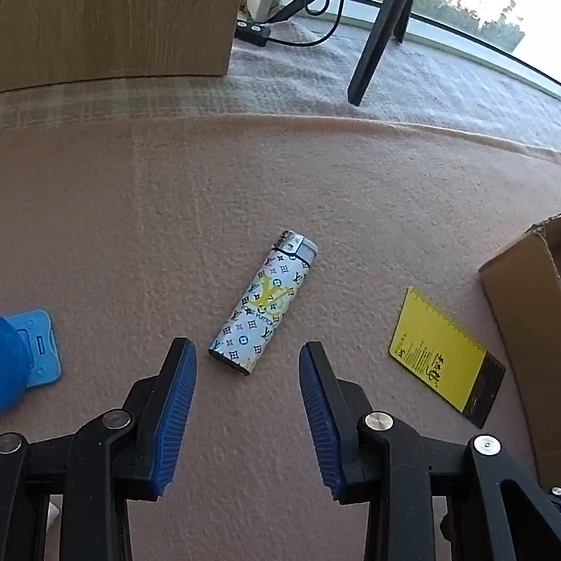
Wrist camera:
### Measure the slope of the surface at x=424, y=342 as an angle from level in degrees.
1°.

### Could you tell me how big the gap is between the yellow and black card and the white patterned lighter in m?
0.06 m.

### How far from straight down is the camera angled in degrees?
29°.

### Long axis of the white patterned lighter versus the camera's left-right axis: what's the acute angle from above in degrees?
62°.

